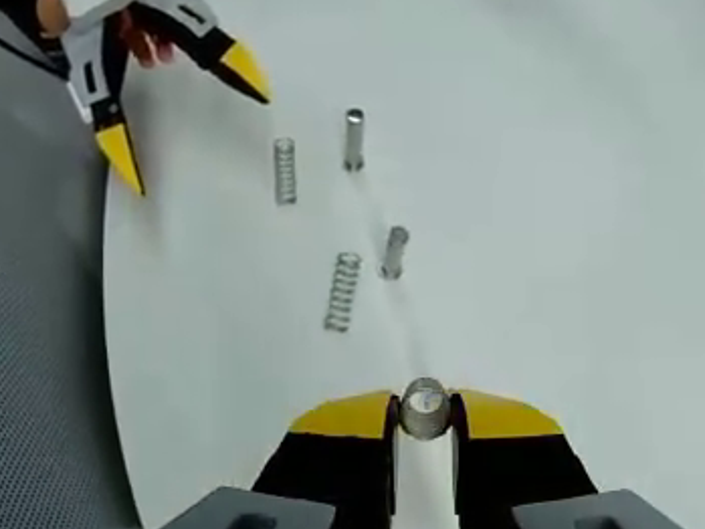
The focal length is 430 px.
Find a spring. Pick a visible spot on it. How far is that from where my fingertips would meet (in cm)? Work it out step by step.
Where the fingertips would meet: at (423, 405), depth: about 12.5 cm
Spring: at (342, 295), depth: about 28.0 cm
Ahead = object depth - fingertip depth = 28.0 - 12.5 = 15.5 cm
Right of the fingertips: about -4.9 cm
Down from the fingertips: about -0.4 cm
Total distance = sqrt(ahead^2 + right^2 + down^2) = sqrt(15.5^2 + (-4.9)^2 + (-0.4)^2) = 16.3 cm
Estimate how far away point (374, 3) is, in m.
0.446
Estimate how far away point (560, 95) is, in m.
0.411
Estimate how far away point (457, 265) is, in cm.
30.3
